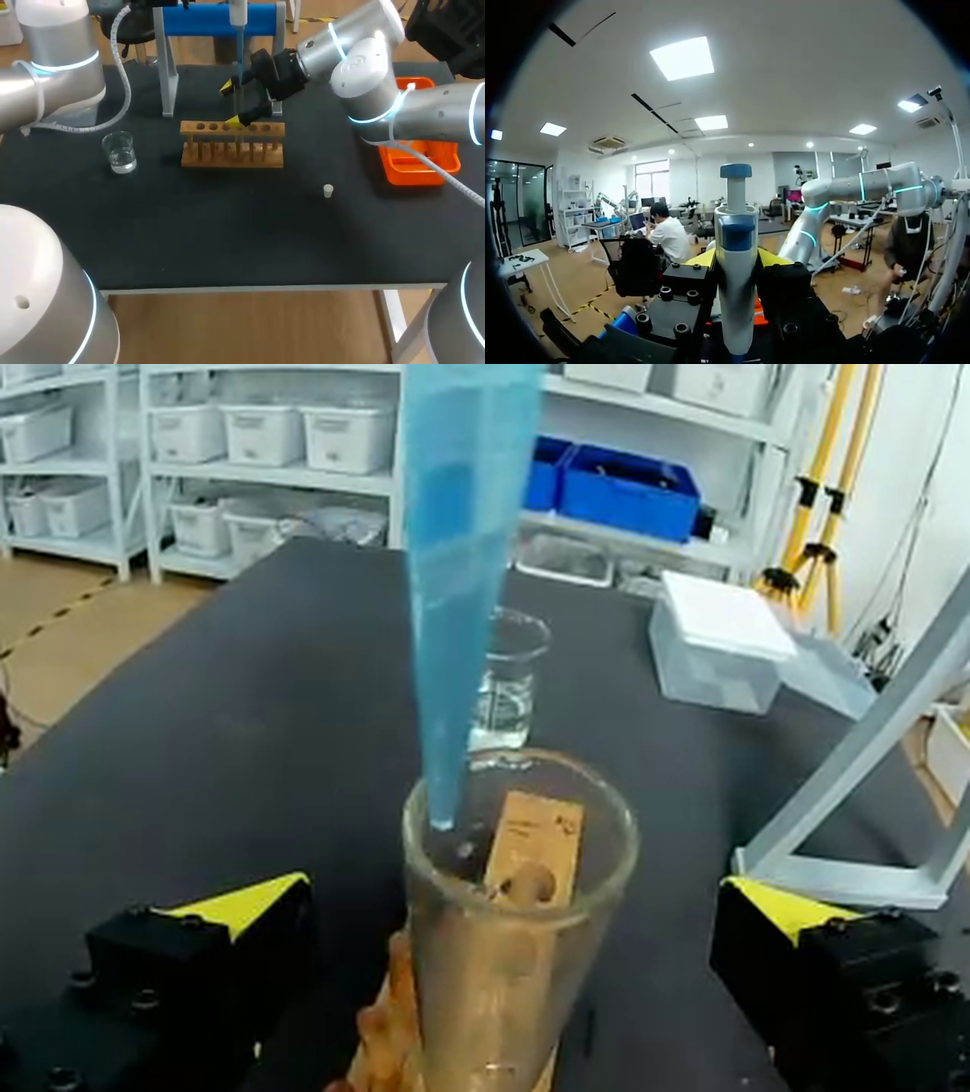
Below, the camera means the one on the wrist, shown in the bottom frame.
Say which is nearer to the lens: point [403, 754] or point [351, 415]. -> point [403, 754]
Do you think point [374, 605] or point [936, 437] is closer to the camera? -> point [374, 605]
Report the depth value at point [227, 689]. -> 39.5 centimetres
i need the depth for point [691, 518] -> 150.7 centimetres
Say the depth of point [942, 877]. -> 26.8 centimetres
